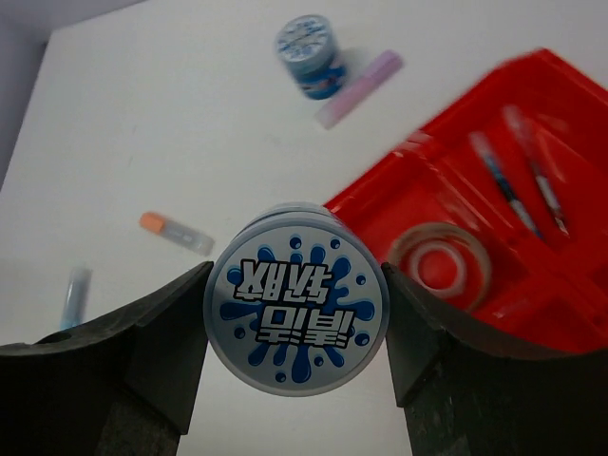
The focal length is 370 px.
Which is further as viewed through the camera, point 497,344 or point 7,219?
point 7,219

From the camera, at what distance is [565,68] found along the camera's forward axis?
28.6 cm

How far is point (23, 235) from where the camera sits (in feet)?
1.92

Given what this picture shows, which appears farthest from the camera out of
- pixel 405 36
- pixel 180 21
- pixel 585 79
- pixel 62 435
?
pixel 180 21

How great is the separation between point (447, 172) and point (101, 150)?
20.59 inches

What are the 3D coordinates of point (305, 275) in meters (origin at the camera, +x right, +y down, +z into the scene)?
(-0.002, 0.017, 0.125)

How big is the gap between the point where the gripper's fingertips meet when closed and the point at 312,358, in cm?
3.4

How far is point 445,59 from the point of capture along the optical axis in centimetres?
41.1

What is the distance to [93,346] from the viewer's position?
0.07 m

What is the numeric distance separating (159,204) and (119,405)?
0.46 meters

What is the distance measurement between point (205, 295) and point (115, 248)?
44.8cm

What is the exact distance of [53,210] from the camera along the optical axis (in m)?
0.58

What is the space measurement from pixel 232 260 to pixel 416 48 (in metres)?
0.40

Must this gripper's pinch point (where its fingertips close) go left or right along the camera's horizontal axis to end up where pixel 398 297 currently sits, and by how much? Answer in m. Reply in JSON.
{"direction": "right", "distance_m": 0.032}

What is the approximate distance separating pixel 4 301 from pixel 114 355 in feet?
2.15

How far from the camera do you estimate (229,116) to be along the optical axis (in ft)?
1.64

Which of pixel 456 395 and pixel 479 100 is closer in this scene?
pixel 456 395

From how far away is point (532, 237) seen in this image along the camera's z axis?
26.1 cm

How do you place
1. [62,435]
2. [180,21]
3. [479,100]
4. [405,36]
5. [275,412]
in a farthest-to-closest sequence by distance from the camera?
[180,21] → [405,36] → [275,412] → [479,100] → [62,435]

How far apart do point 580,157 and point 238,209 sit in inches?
13.95

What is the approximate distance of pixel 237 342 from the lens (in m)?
0.13

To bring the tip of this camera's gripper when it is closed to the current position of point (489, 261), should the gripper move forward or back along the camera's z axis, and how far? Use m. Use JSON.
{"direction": "forward", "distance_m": 0.151}

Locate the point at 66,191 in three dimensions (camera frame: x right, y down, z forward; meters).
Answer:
(-0.386, -0.053, 0.578)

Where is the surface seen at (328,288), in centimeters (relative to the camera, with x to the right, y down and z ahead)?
(0.5, 2.1, 12.5)

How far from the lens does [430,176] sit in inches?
12.48

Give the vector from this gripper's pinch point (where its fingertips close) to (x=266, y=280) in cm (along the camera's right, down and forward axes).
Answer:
(-0.9, -0.1, -2.5)
